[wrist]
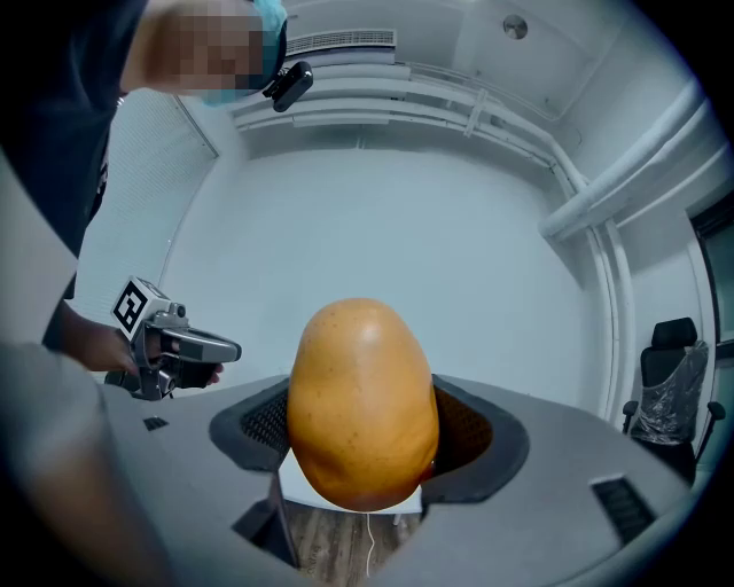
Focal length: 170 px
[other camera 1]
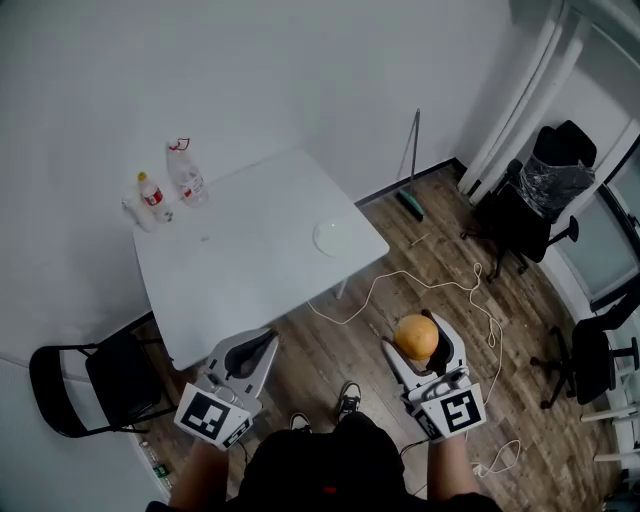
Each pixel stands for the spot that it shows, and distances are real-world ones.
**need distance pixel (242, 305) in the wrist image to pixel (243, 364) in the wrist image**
362 mm

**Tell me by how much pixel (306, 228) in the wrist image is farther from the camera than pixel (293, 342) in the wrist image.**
198 mm

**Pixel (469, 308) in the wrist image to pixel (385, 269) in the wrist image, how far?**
588 mm

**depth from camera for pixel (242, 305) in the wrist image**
962 mm

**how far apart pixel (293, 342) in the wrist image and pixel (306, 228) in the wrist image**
742 mm

